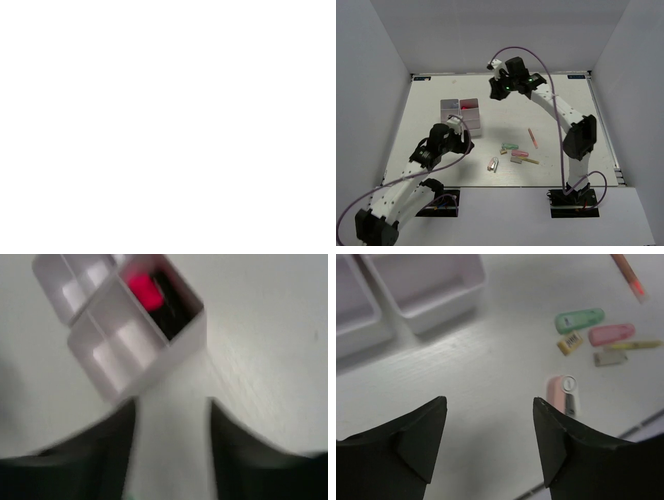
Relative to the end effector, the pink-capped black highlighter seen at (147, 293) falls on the left.
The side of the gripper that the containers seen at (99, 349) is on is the left.
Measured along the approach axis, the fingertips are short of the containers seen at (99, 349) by 18.7 cm.
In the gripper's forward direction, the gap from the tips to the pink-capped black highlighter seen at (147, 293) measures 17.0 cm.
